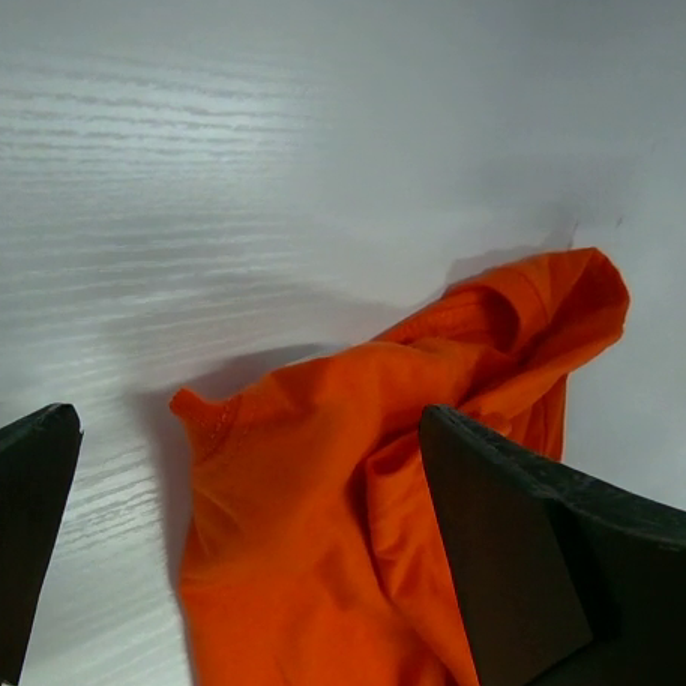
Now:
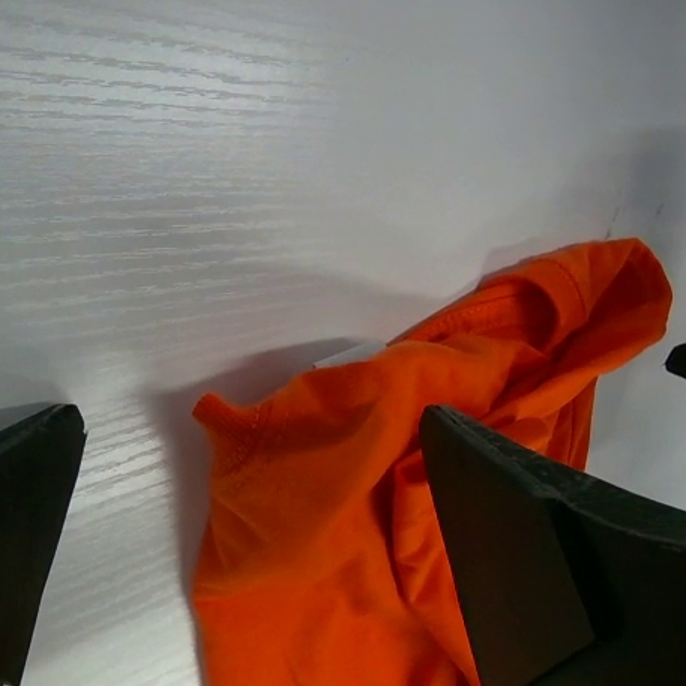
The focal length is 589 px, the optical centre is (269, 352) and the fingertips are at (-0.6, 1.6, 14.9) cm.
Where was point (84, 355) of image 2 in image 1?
[67, 358]
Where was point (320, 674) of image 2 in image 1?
[308, 671]
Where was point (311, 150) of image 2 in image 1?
[276, 173]
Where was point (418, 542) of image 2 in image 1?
[394, 535]
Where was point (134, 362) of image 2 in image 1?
[116, 365]
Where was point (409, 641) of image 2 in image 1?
[394, 638]
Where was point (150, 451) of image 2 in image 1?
[135, 448]
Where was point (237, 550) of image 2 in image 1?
[217, 537]
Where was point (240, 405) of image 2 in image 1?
[212, 399]
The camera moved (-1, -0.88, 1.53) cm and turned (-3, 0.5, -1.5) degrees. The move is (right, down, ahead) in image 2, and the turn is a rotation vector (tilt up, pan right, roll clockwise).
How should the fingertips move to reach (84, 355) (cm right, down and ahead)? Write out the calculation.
In image 1: (67, 358)
Lens distortion: small
Corrected for the turn = (67, 358) rotated by (3, -0.5, 1.5) degrees = (61, 322)
Shift in y = 322 - 355 = -33 px
Pixels from centre = 322 - 352 = -30 px
Depth = (focal length * move down - pixels from centre * move ahead) / shift = (589 * (-0.88) - (-30) * 1.53) / (-33) = (-518.32 - (-45.9)) / (-33) = -472.42 / (-33) = 14.3 cm
Right of the camera = (x - centre x) * depth / focal length = (84 - 269) * 14.3 / 589 = -4.5 cm
Down from the camera = (y - centre y) * depth / focal length = (355 - 352) * 14.3 / 589 = 0.1 cm
From the fingertips = (right, down, depth) - fingertips = (-4.5, 0.1, 14.3) - (-0.6, 1.6, 14.9) = (-3.9, -1.5, -0.6) cm
Is that point where the fingertips would close? maybe
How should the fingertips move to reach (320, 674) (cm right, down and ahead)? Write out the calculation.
In image 1: (308, 671)
Lens distortion: small
Corrected for the turn = (308, 671) rotated by (3, -0.5, 1.5) degrees = (294, 633)
Shift in y = 633 - 674 = -41 px
Pixels from centre = 633 - 352 = 281 px
Depth = (focal length * move down - pixels from centre * move ahead) / shift = (589 * (-0.88) - 281 * 1.53) / (-41) = (-518.32 - 429.93) / (-41) = -948.25 / (-41) = 23.1 cm
Right of the camera ~ 2.0 cm
Down from the camera ~ 12.8 cm
From the fingertips = (right, down, depth) - fingertips = (2.0, 12.8, 23.1) - (-0.6, 1.6, 14.9) = (2.6, 11.2, 8.2) cm
Is that point where the fingertips would close? no
